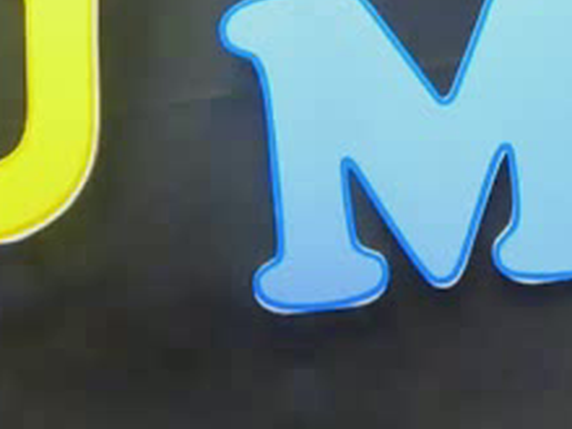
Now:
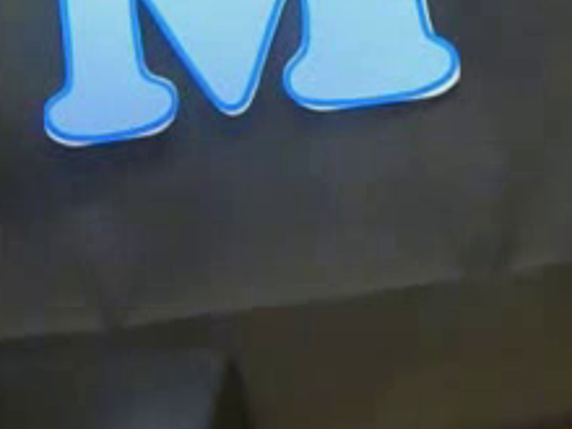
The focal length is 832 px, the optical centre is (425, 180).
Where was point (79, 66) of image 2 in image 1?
[290, 237]
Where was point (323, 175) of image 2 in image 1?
[530, 342]
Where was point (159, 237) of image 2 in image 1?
[370, 399]
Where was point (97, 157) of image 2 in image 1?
[306, 323]
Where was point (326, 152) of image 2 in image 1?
[532, 320]
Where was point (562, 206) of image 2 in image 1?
out of view
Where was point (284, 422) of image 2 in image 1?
out of view
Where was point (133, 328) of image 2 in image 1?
out of view
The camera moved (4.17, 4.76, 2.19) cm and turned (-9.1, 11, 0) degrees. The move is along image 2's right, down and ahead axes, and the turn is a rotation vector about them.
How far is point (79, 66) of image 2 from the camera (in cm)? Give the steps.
Match in image 1: (290, 237)
Lens distortion: too large to triangulate
Depth ≈ 62.7 cm
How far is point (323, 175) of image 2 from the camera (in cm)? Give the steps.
Match in image 1: (530, 342)
Lens distortion: too large to triangulate
Depth ≈ 67.0 cm
